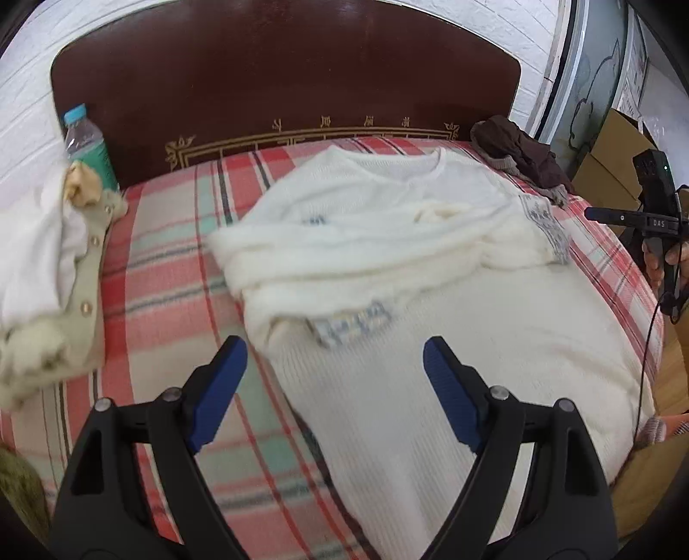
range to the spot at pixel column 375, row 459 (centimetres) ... 12.7
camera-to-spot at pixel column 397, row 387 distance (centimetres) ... 15.8
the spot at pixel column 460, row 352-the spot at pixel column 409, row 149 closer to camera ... spot at pixel column 460, row 352
